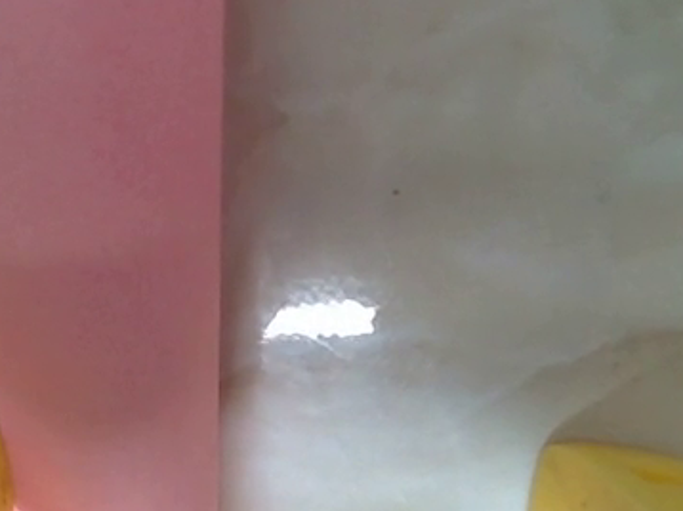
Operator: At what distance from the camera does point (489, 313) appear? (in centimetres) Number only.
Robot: 8.7
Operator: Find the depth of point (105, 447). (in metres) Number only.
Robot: 0.102
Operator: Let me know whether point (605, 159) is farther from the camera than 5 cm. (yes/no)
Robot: yes
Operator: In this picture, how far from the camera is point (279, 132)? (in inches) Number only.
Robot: 3.2
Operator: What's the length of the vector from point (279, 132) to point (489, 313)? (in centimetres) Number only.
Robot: 3.1
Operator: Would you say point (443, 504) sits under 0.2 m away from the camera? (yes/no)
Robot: yes
